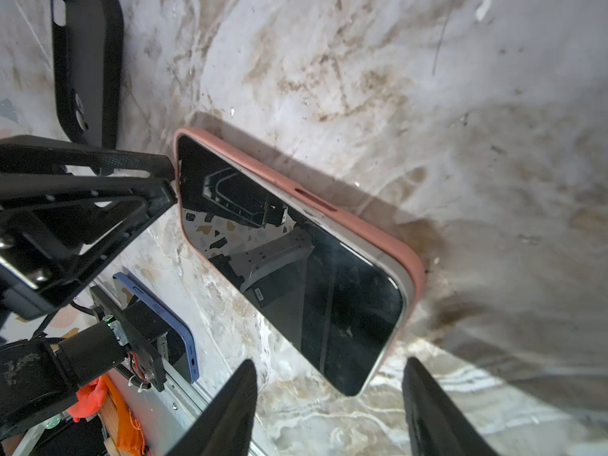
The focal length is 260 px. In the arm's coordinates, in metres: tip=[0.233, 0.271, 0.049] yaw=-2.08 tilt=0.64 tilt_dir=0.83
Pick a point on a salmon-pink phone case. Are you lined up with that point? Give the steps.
Salmon-pink phone case: at (390, 244)
Going straight down, the gripper lands at: (348, 347)
Error right in the image ~ 0.011 m
Error up in the image ~ 0.042 m
Image right, in the arm's axes = (cos(yaw), sin(yaw)) = (cos(-2.08), sin(-2.08)) = (-0.487, -0.873)
Image up, in the arm's axes = (-sin(yaw), cos(yaw)) = (0.873, -0.487)
Move = error right * image right + error up * image up = 0.011 * (-0.487, -0.873) + 0.042 * (0.873, -0.487) = (0.031, -0.030) m
Target = tip + move = (0.233, 0.271) + (0.031, -0.030) = (0.264, 0.241) m
Length of the move = sqrt(0.031**2 + (-0.030)**2) = 0.043 m
Lined up (within 0.02 m)? 0.043 >= 0.02, so no
